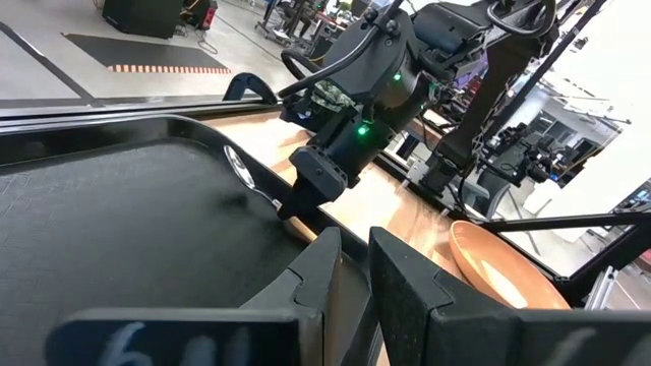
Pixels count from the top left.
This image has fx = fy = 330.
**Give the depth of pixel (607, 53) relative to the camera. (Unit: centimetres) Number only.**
394.1

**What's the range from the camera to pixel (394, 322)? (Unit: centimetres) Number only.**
8.0

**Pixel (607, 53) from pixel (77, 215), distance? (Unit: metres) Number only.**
5.387

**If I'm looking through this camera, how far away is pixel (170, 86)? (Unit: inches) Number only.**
102.3

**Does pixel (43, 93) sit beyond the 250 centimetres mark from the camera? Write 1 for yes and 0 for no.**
0

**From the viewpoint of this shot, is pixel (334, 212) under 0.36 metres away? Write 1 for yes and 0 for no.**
0

